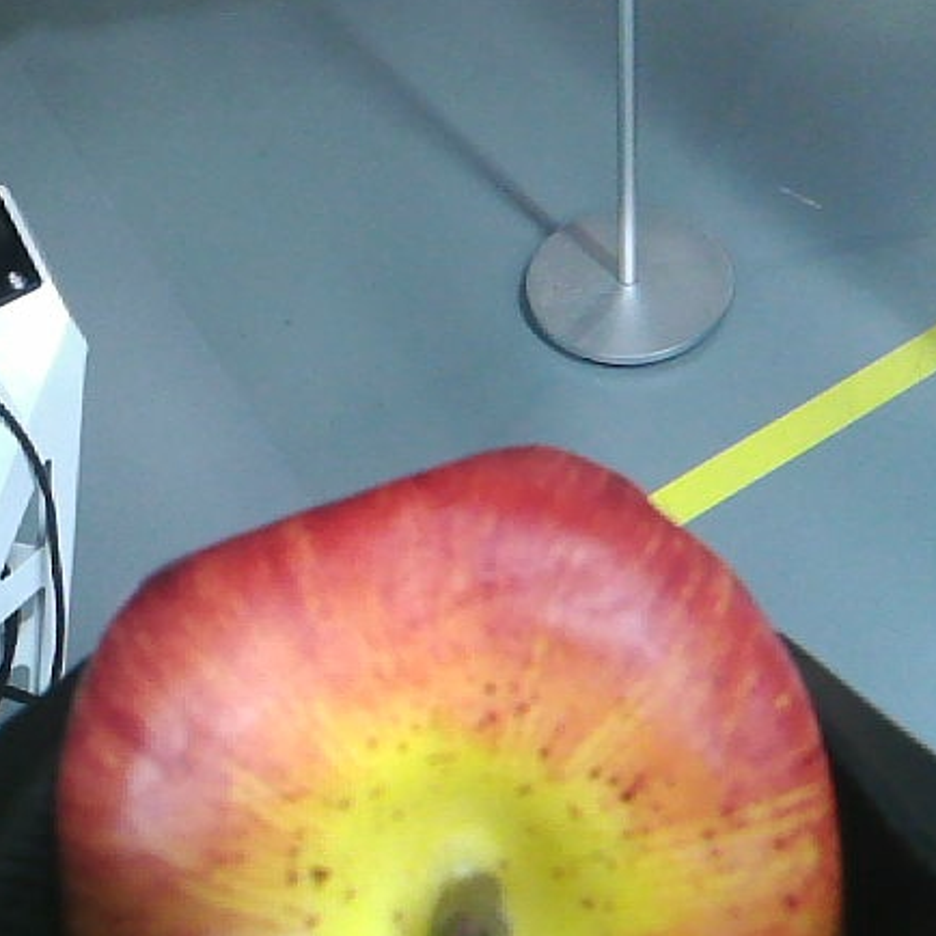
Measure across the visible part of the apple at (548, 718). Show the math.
Real size ~ 6.2 cm
Edge pixels: (70, 718), (816, 718)
Size in pixels = 816 - 70 = 746 px
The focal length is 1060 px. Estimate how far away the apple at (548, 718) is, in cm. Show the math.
Depth = focal length * real size / size in pixels = 1060 * 6.2 / 746 = 8.8 cm
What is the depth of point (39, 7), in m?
2.145
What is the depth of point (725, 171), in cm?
160.8
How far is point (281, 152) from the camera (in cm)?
176.8
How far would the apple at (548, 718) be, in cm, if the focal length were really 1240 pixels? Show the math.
Depth = focal length * real size / size in pixels = 1240 * 6.2 / 746 = 10.3 cm
